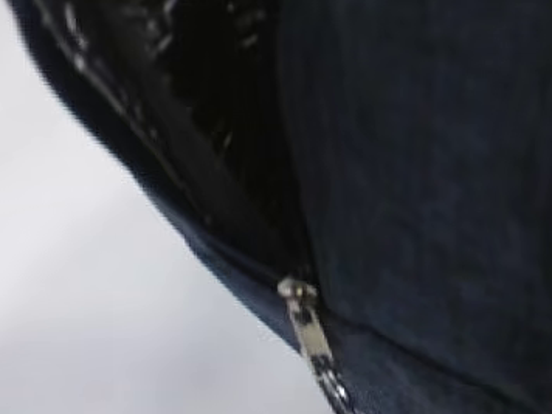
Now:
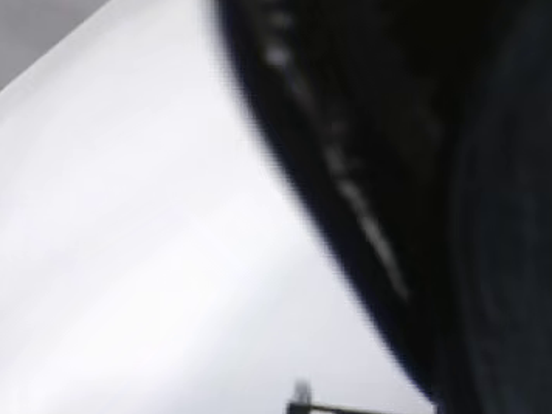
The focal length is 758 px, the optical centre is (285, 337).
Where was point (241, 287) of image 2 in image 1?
[47, 253]
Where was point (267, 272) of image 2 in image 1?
[73, 239]
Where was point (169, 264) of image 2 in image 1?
out of view
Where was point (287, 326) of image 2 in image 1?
[92, 288]
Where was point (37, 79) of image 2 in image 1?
out of view
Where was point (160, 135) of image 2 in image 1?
out of view
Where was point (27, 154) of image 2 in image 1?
out of view
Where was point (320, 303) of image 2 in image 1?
[123, 267]
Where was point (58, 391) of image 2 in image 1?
out of view
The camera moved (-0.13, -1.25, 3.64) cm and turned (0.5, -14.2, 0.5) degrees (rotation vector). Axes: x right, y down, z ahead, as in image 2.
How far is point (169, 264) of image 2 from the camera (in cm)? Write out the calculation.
Same point in image 1: out of view, so can't triangulate
Depth ≈ 35.0 cm
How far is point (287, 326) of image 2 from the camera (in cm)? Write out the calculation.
Same point in image 1: (92, 288)
Lens distortion: small
With the camera's turn undone = (92, 288) rotated by (-0.5, 14.2, -0.5) degrees = (284, 297)
Shift in y = 297 − 326 = -29 px
Pixels from centre = 297 − 337 = -40 px
Depth = (focal length × move down − pixels from centre × move ahead) ÷ shift = (758 × (-1.25) − (-40) × 3.64) ÷ (-29) = (-947.5 − (-145.6)) ÷ (-29) = -801.9 ÷ (-29) = 27.7 cm
